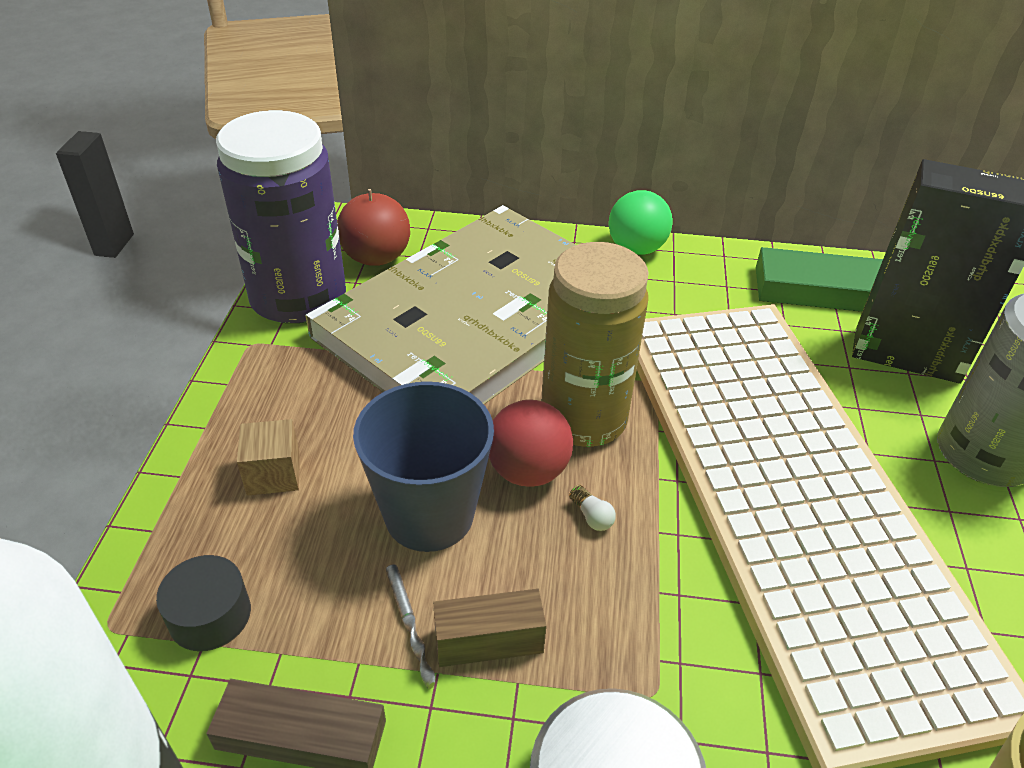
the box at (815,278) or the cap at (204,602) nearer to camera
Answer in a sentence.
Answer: From the camera's viewpoint, the closer of the box at (815,278) and the cap at (204,602) is the cap.
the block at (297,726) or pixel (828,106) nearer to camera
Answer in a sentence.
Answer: From the camera's viewpoint, the closer of the block at (297,726) and pixel (828,106) is the block at (297,726).
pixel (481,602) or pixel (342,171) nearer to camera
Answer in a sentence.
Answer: From the camera's viewpoint, the closer of pixel (481,602) and pixel (342,171) is pixel (481,602).
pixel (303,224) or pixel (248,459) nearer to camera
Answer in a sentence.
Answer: From the camera's viewpoint, the closer of pixel (303,224) and pixel (248,459) is pixel (248,459).
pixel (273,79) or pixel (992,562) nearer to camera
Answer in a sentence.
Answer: From the camera's viewpoint, the closer of pixel (273,79) and pixel (992,562) is pixel (992,562).
